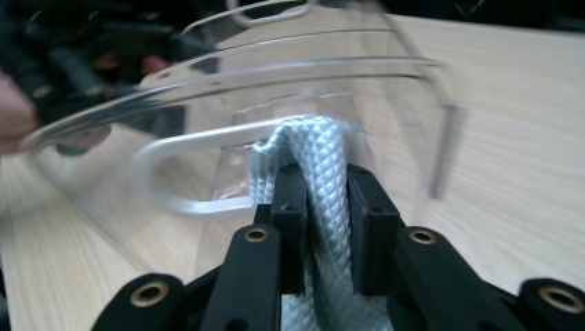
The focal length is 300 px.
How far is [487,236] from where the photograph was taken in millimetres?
196

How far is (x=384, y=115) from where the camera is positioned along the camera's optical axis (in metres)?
0.311

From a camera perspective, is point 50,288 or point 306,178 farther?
point 50,288

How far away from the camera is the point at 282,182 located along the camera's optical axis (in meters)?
0.087

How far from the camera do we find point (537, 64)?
1.093ft

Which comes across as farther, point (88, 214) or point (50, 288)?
point (88, 214)

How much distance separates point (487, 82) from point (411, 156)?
5.95 inches

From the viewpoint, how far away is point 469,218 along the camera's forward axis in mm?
207

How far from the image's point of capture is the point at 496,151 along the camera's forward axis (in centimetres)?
24.9

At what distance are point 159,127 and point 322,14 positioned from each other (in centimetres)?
51.4

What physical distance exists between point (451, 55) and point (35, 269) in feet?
1.600

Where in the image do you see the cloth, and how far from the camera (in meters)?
[313,171], 0.090 meters

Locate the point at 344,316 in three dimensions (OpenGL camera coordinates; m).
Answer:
(0.014, -0.040, -0.079)

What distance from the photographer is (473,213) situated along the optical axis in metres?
0.210

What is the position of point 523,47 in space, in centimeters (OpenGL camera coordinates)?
(28.3, 14.4, -36.5)

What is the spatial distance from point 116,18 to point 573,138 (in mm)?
372

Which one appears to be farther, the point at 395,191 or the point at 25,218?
the point at 25,218

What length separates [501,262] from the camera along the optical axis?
0.182 m
